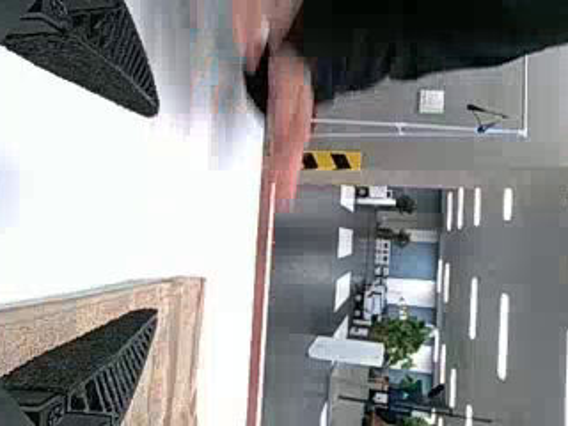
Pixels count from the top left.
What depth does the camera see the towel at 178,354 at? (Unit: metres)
approximately 0.406m
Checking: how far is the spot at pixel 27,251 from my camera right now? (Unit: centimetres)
approximately 24.6cm
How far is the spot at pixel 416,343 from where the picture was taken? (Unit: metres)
approximately 8.740m
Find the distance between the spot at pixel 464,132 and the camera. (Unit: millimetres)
approximately 1961mm
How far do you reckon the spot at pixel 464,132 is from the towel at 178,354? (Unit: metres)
approximately 1.968m
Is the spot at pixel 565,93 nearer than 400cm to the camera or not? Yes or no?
yes
